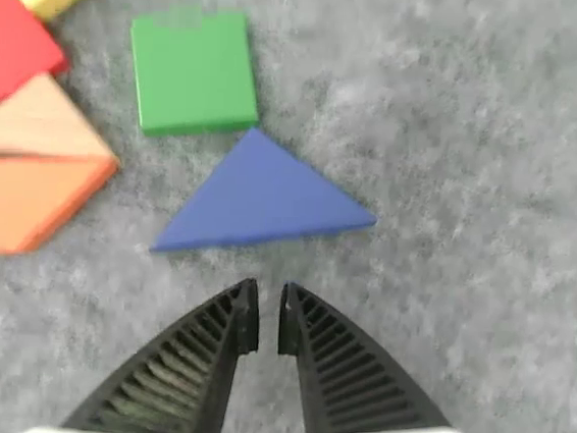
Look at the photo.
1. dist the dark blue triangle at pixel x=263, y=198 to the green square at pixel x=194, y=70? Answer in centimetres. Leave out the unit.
4.8
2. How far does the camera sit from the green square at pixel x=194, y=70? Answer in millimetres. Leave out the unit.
146
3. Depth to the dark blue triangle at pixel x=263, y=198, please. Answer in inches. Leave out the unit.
5.3
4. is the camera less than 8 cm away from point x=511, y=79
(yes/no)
no
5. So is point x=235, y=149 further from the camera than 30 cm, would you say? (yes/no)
no
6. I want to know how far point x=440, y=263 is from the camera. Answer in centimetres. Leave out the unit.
14.6
